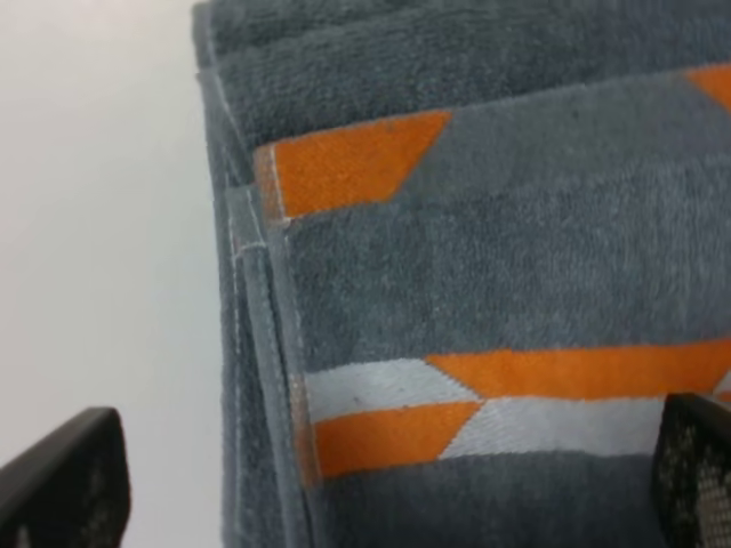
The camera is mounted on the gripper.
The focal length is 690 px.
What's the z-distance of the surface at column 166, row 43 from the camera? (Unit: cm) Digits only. 19.0
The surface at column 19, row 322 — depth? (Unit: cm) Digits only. 20.6
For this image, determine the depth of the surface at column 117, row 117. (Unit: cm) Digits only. 19.4
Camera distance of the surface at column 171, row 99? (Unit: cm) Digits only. 19.3
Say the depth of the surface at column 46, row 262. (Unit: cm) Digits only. 20.2
